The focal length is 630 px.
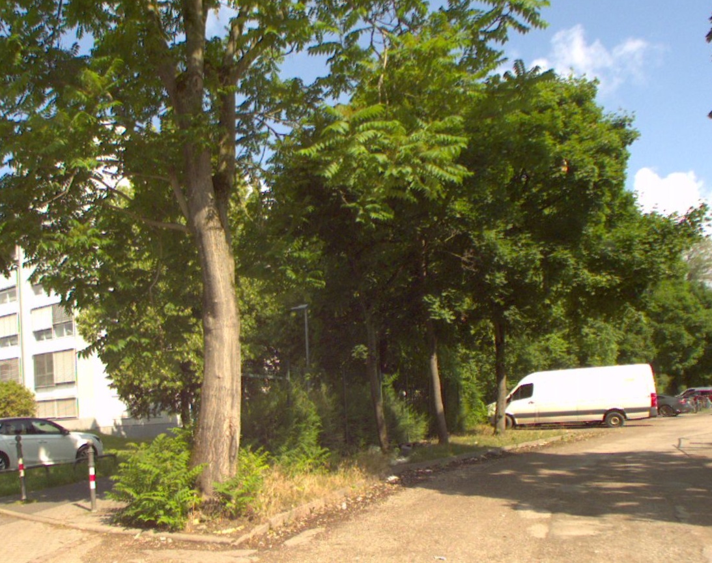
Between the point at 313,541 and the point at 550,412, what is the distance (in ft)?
82.5

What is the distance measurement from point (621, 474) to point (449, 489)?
332 centimetres

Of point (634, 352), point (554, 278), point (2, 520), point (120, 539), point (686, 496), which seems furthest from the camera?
point (634, 352)

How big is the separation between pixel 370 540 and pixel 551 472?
6676 millimetres

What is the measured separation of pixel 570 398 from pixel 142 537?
85.0 feet

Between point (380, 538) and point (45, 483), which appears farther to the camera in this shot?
point (45, 483)

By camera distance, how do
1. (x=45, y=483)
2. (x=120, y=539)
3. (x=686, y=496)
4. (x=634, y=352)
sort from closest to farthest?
(x=120, y=539), (x=686, y=496), (x=45, y=483), (x=634, y=352)

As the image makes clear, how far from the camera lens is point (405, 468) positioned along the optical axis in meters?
13.1

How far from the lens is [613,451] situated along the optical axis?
16057 millimetres

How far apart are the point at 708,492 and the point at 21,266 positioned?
1055 cm

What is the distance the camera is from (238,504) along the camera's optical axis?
289 inches

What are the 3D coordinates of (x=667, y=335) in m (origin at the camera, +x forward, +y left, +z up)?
(53.48, -22.70, -4.48)

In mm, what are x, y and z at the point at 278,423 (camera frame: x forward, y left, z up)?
(10629, 1361, -2371)

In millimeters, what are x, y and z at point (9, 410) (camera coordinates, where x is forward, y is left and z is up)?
(33421, 20334, -7098)

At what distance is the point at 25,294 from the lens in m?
40.5

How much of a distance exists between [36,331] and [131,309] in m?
35.6

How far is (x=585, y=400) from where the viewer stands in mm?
29587

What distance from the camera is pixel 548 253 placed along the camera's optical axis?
60.7 feet

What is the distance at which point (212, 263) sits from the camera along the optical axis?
797 cm

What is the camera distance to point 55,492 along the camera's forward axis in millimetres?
10245

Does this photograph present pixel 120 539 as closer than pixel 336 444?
Yes

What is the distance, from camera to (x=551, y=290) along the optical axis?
66.4 ft

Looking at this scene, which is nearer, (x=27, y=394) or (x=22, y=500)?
(x=22, y=500)
